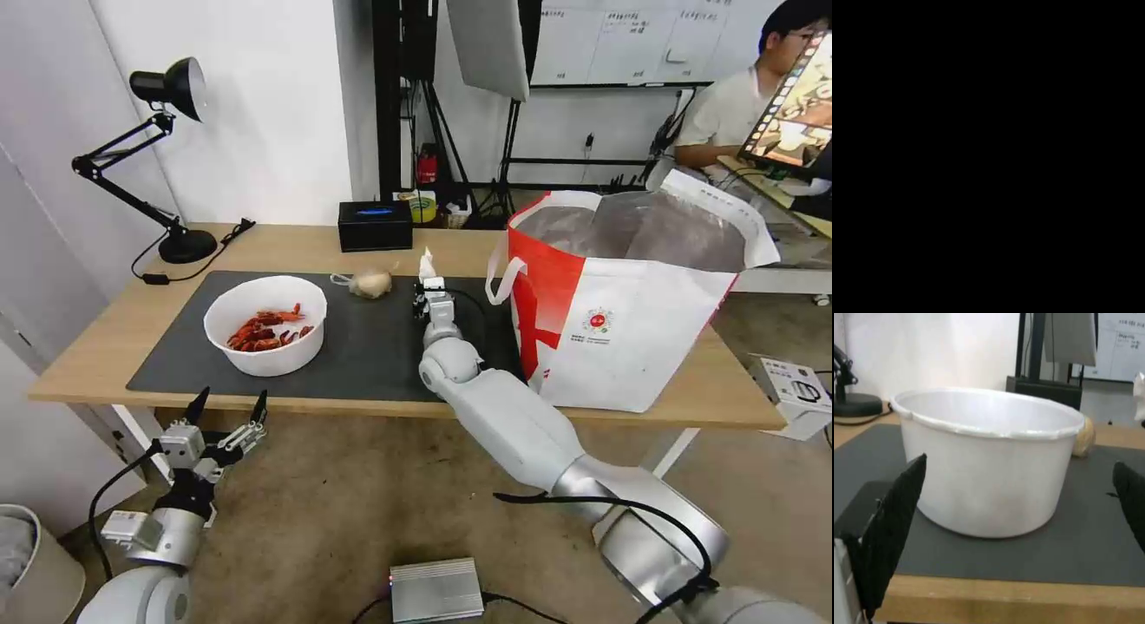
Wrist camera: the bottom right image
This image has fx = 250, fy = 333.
<question>What is the true 3D distance from the bowl seen at (985, 458) to the point at (875, 382) (cm)? Leave out the unit.</question>
<answer>74.6</answer>
<question>What is the true 3D distance from the point at (1107, 487) to the point at (869, 516) (cm)? Leave out the unit.</question>
<answer>36.5</answer>
<question>What is the true 3D distance from the point at (1029, 555) to the point at (997, 594) (cm)? Leave out the unit.</question>
<answer>5.0</answer>
<question>What is the true 3D distance from the point at (1070, 449) to the point at (1053, 366) (cm)? Leave out the unit.</question>
<answer>272.3</answer>
<question>Does the point at (1107, 487) lie farther from the camera than the point at (1029, 555)? Yes or no?</question>
<answer>Yes</answer>
<question>please estimate depth for the bowl seen at (985, 458)
Answer in cm. Leave out the unit.</question>
<answer>20.3</answer>
<question>Could you check which is nearer to the camera, the point at (875, 382) or the point at (869, 516)?</question>
<answer>point at (869, 516)</answer>
<question>How far does the point at (997, 594) lie from the point of view of this shot (cm)? Leave out the unit.</question>
<answer>19.4</answer>
